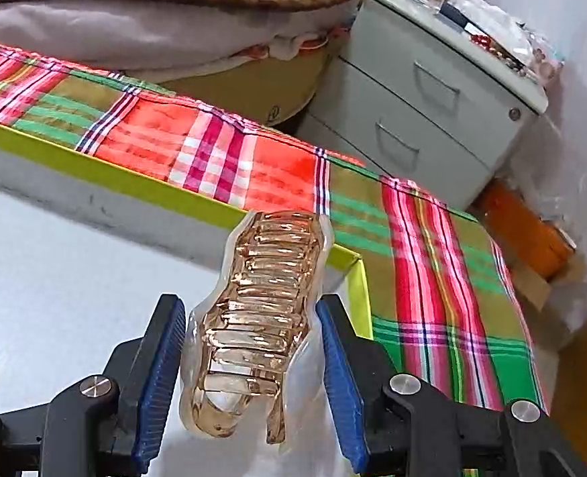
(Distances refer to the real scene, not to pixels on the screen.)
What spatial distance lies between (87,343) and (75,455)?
8.6 centimetres

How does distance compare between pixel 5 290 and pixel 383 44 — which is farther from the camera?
pixel 383 44

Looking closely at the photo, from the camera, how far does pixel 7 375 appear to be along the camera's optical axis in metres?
0.110

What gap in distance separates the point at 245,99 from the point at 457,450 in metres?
0.699

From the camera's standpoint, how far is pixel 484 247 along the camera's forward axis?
30.0cm

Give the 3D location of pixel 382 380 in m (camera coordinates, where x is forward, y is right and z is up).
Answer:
(0.084, 0.020, -0.031)

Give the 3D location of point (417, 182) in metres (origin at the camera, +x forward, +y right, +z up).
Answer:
(0.774, 0.243, 0.105)

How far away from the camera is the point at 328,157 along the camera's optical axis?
0.277 metres

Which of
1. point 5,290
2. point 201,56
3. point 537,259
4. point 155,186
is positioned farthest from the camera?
point 537,259

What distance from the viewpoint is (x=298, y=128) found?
2.837 feet

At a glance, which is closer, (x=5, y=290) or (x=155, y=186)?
(x=5, y=290)

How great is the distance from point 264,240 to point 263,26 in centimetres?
55.5

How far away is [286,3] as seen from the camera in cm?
55.0

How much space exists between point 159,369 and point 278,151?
0.191 meters

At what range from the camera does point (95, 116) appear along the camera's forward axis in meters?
0.210

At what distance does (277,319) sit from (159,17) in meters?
0.464

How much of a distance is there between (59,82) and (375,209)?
0.220 m

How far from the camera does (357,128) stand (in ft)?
2.607

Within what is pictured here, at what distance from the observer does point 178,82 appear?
54.8 cm

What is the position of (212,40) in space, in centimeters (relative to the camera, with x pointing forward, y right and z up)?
(51.9, -10.9, 27.4)

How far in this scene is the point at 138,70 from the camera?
0.482 m

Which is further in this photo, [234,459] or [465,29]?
[465,29]

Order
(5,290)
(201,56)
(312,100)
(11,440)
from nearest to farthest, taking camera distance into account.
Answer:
1. (11,440)
2. (5,290)
3. (201,56)
4. (312,100)
